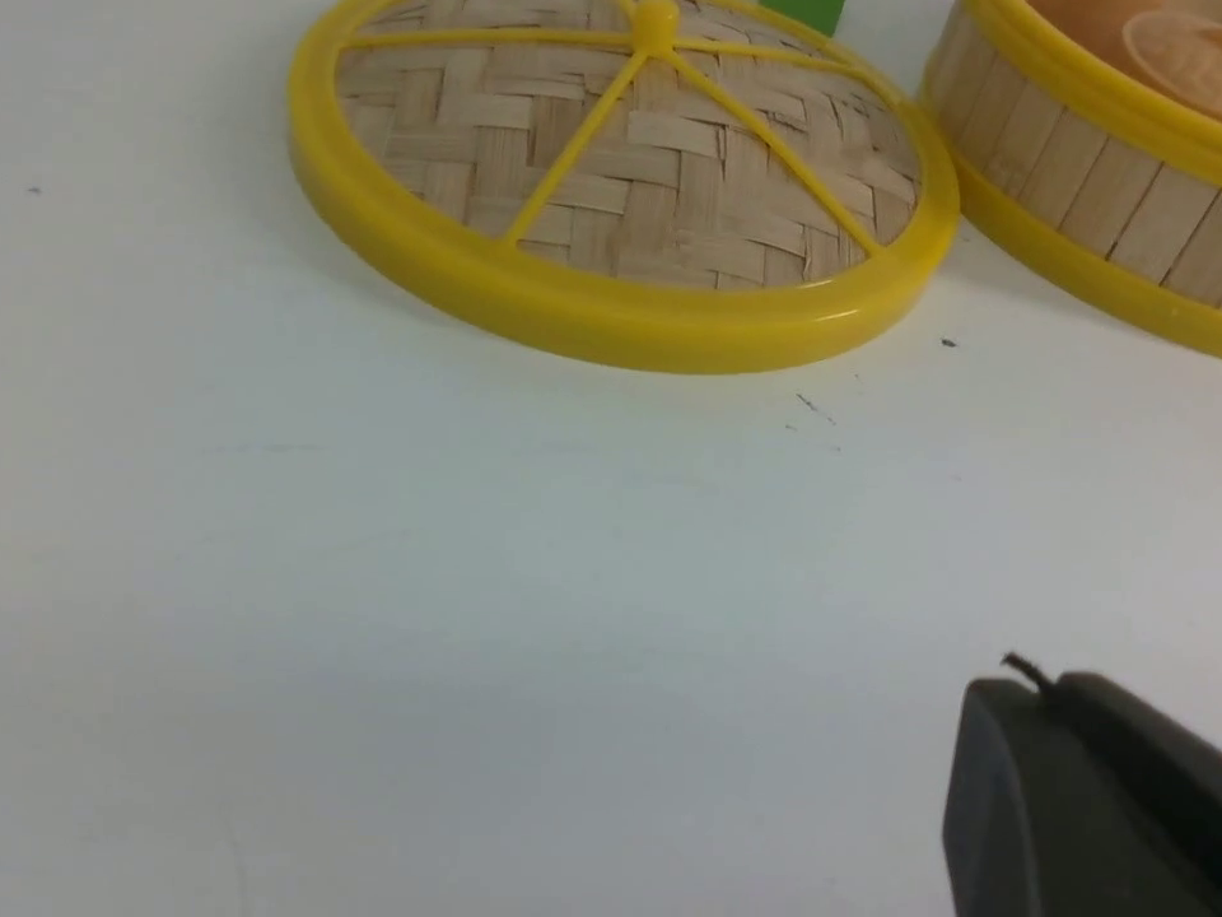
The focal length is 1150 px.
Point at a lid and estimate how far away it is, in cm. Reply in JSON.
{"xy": [620, 166], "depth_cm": 33.5}
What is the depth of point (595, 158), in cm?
33.4
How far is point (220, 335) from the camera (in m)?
0.29
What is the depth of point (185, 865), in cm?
19.9
